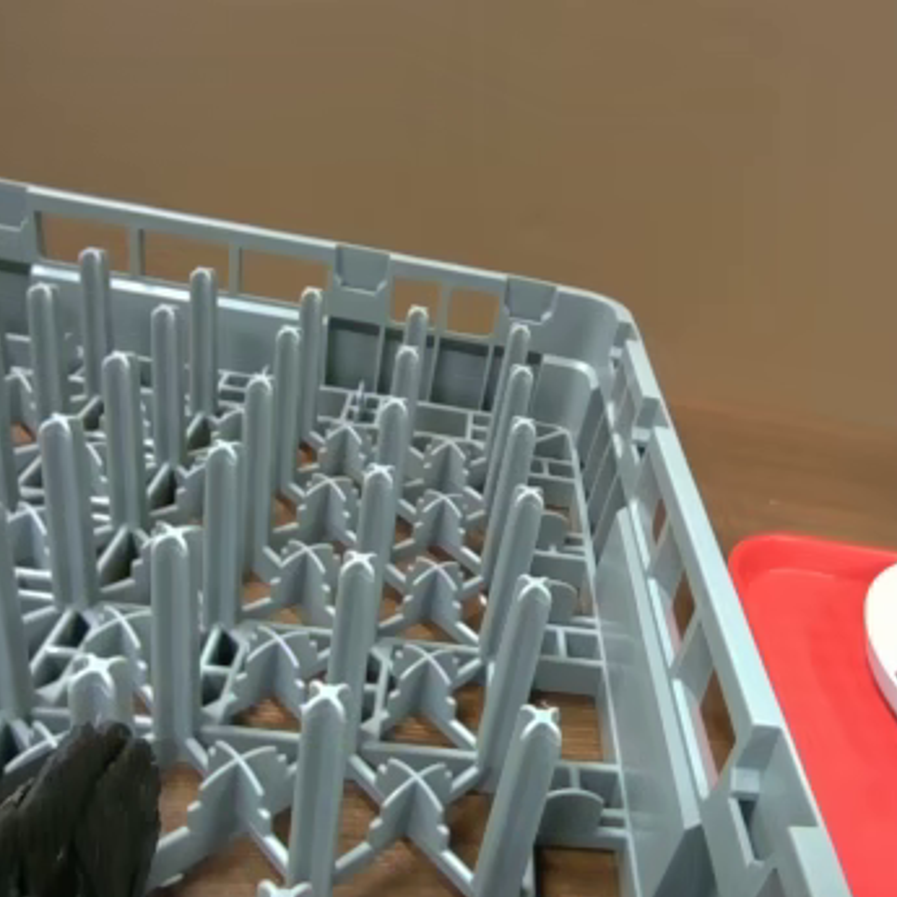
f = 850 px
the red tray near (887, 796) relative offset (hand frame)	right: 13 centimeters; down: 19 centimeters; forward: 17 centimeters
